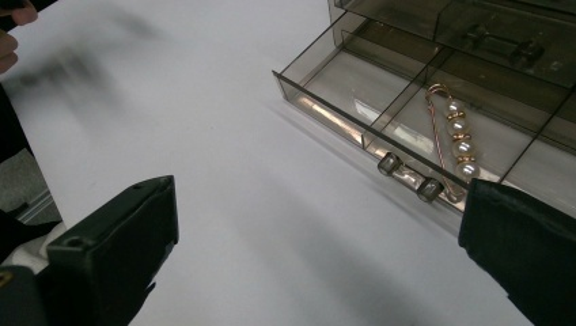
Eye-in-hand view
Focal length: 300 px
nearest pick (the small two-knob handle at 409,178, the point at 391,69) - the small two-knob handle at 409,178
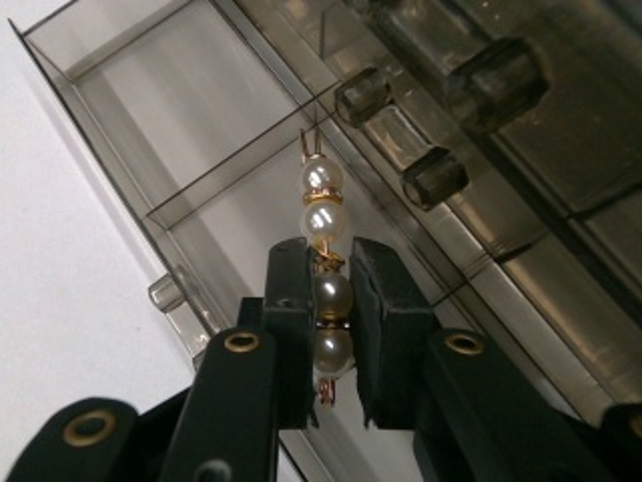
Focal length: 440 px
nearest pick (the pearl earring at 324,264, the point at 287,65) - the pearl earring at 324,264
